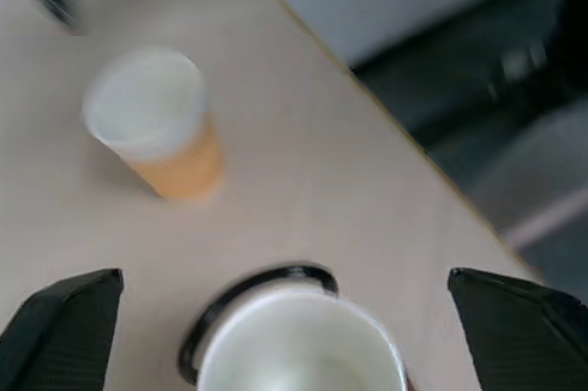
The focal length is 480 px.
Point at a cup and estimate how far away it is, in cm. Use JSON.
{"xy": [145, 106], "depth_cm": 29.7}
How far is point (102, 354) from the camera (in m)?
0.090
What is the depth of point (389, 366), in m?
0.178
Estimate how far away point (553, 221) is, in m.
0.427
